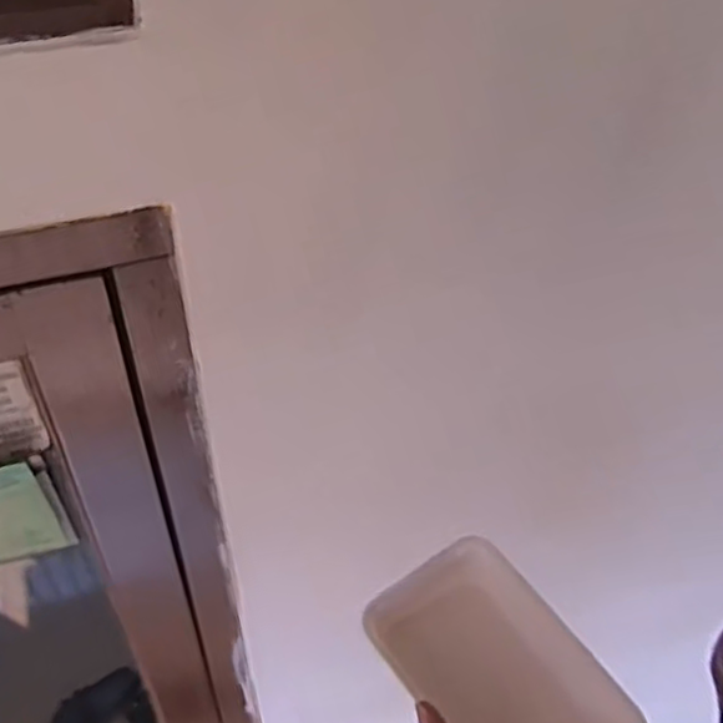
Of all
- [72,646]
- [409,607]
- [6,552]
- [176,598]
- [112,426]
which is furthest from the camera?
[72,646]

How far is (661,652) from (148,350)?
3.108ft

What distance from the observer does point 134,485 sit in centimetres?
76.4

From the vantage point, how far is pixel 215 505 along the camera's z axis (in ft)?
2.697

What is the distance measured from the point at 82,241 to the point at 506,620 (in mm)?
395

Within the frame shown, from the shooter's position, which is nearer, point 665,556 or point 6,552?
point 6,552

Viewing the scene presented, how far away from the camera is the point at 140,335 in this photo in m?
0.631

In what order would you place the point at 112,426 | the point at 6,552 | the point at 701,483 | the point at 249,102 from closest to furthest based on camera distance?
the point at 249,102, the point at 112,426, the point at 6,552, the point at 701,483

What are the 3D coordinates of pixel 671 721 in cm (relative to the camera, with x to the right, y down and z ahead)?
(42.0, 48.6, 123.9)

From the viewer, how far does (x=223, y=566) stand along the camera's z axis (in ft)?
2.987

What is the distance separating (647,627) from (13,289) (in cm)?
104.8

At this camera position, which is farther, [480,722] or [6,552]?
[6,552]

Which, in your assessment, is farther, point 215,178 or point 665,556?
point 665,556

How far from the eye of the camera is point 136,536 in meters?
0.828

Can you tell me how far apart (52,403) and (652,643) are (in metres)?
0.965

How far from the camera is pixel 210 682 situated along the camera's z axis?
3.623 feet

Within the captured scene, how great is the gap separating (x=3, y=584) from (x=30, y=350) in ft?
7.259

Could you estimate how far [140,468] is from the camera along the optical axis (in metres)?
0.749

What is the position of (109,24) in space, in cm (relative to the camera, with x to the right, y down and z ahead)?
(-14.6, -19.5, 44.1)

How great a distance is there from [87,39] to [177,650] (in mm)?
779

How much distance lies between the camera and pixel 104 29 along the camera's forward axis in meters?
0.444

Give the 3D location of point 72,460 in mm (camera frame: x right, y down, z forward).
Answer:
(-257, 86, 722)

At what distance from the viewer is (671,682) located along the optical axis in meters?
1.247
